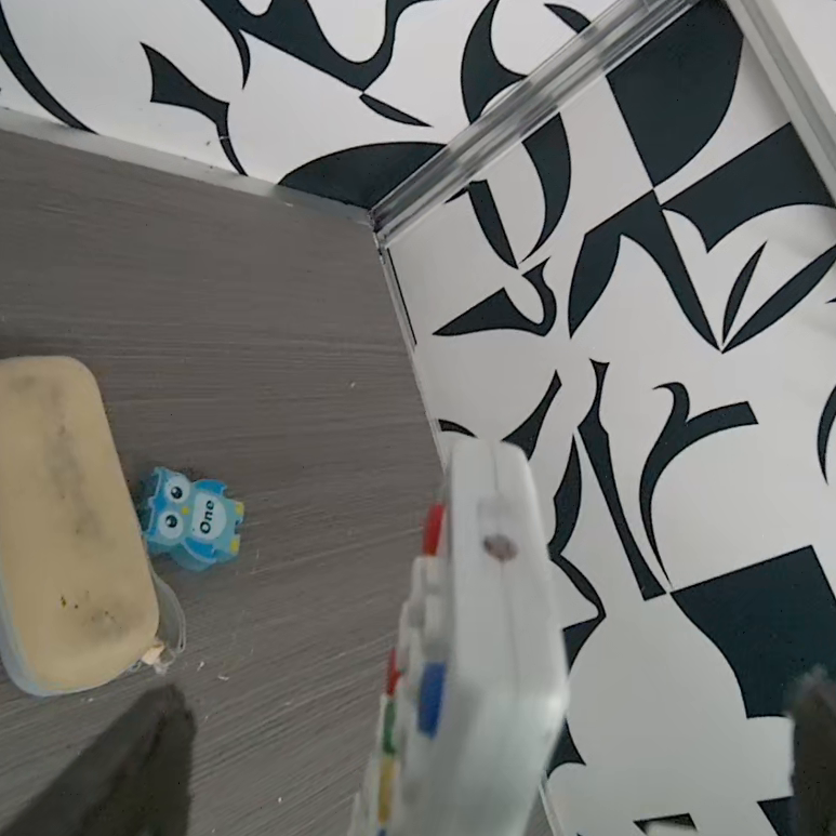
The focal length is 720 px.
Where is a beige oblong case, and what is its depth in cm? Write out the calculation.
Pixel: (56, 522)
Endpoints: (15, 357), (104, 685)
Span in the image = √((104 - 15)² + (685 - 357)²) = 340 px
Physical span ≈ 18.0 cm
Depth = focal length × physical span / span in the image = 720 × 18.0 / 340 = 38.1 cm
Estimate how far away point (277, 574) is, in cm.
54.2
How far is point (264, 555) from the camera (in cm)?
54.1
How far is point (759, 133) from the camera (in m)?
0.647
